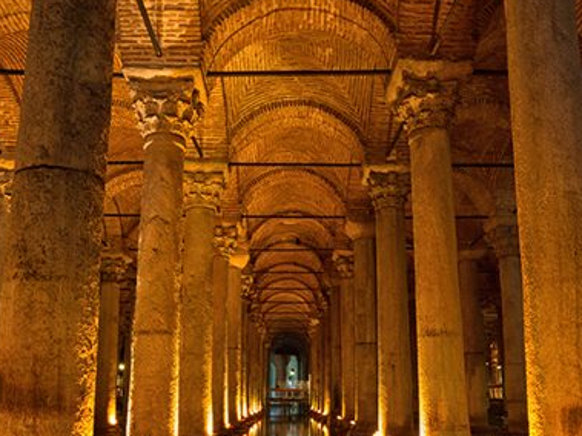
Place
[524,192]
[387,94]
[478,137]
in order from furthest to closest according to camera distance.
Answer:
[478,137], [387,94], [524,192]

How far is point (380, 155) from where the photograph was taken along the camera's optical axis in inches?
546

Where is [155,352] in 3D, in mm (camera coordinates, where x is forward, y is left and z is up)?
(8723, 1872, -1871)

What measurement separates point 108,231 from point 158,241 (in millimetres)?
13798

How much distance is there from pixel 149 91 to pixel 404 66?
3.82m

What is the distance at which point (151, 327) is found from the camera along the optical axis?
8.68m

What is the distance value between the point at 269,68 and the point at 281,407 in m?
40.4

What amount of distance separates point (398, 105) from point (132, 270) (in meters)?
17.4

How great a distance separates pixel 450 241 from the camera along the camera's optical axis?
29.0ft

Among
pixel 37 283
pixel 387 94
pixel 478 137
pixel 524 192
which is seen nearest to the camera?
pixel 37 283

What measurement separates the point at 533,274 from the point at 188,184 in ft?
29.8

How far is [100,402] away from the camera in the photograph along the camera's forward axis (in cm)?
2113

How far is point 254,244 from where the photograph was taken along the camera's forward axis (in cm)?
2530

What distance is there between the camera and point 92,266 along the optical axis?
15.3ft

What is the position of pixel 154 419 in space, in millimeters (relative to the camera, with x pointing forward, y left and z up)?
(8606, 1884, -2790)

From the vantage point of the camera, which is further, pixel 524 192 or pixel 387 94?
pixel 387 94

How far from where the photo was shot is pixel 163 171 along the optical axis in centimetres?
920

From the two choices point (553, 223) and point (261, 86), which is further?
point (261, 86)

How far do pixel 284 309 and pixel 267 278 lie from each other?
1110cm

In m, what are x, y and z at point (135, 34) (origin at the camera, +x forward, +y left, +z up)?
(9.46, 2.24, 2.63)

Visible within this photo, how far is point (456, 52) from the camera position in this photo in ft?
32.4

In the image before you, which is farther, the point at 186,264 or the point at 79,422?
the point at 186,264

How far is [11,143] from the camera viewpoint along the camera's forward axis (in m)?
13.6
